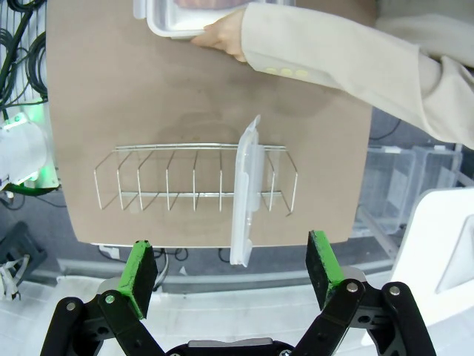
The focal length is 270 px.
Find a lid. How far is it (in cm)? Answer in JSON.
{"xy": [250, 152], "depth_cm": 31.6}
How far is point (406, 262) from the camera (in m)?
0.587
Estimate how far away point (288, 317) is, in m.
1.461
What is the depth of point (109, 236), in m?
0.512
